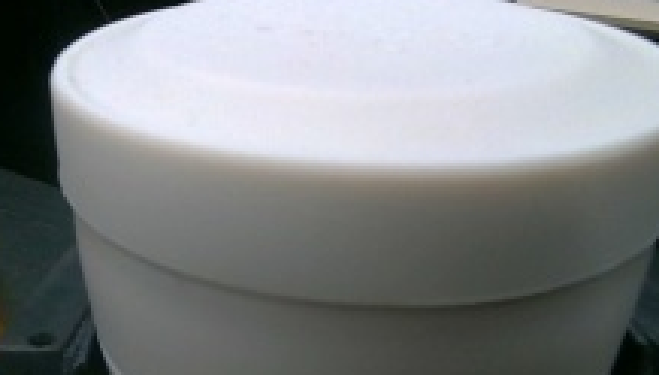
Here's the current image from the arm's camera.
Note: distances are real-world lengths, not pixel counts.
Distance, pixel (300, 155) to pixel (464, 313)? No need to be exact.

0.02 m

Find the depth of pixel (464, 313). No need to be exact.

0.05 m

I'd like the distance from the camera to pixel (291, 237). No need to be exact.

0.05 m

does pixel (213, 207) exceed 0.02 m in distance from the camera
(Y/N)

Y

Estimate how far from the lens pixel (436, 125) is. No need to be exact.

0.05 m

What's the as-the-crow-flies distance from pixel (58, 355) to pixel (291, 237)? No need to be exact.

0.03 m

